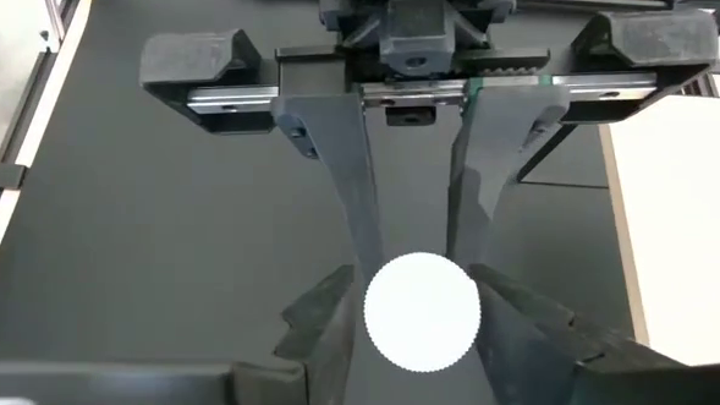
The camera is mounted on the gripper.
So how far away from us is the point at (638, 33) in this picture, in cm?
12 cm
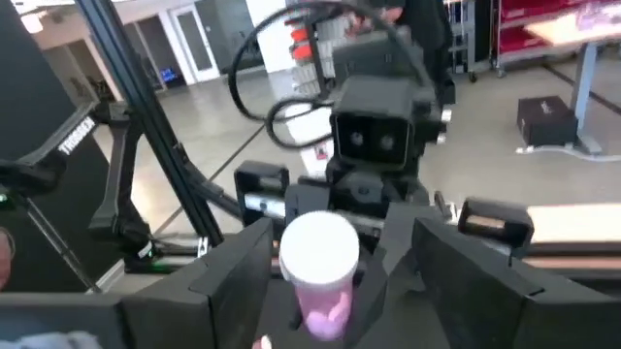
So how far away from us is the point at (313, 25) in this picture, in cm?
227 cm
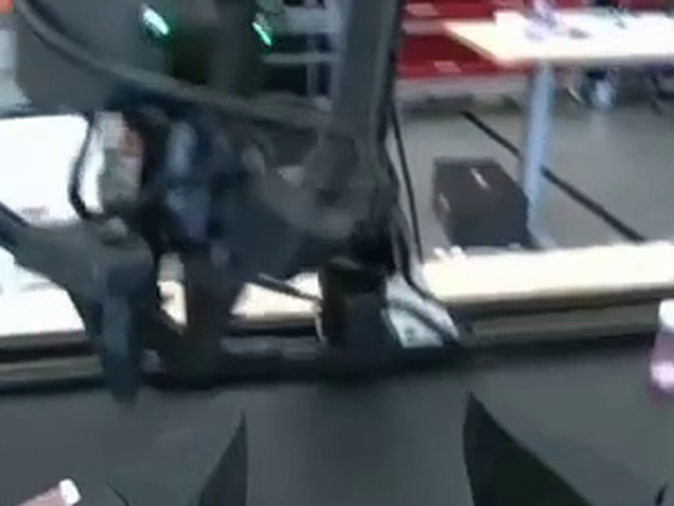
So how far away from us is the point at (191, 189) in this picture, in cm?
35 cm
